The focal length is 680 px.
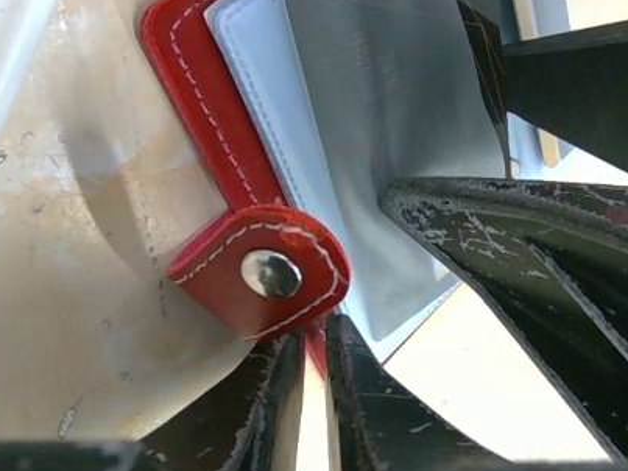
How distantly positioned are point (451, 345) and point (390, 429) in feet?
0.349

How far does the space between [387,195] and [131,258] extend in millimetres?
59

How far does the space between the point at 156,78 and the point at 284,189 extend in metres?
0.034

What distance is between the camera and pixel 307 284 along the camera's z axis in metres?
0.129

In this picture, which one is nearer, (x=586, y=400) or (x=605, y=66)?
(x=586, y=400)

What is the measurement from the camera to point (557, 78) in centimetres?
15.8

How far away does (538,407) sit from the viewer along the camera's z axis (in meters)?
0.228

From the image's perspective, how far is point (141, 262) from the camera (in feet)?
0.383

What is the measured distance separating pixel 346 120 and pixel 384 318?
0.168 ft

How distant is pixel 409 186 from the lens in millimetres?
143

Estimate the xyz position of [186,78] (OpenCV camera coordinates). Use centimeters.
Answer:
(-2.2, -2.6, 11.3)

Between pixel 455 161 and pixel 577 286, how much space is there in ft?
0.171

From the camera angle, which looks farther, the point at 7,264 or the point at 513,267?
the point at 513,267

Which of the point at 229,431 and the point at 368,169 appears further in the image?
the point at 368,169

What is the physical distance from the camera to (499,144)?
173mm

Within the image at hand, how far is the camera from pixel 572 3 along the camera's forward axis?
17.9 centimetres

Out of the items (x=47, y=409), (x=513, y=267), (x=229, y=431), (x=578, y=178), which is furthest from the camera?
(x=578, y=178)

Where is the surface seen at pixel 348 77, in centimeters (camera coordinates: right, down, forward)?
(0.7, -3.2, 13.5)

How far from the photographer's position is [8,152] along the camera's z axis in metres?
0.098

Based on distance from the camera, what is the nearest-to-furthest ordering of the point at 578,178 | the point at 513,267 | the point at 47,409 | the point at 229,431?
the point at 229,431 → the point at 47,409 → the point at 513,267 → the point at 578,178

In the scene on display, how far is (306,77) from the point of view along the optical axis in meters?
0.129

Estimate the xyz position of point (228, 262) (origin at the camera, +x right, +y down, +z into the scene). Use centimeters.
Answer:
(-1.6, 0.5, 12.2)

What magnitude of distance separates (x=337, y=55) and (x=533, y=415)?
152mm
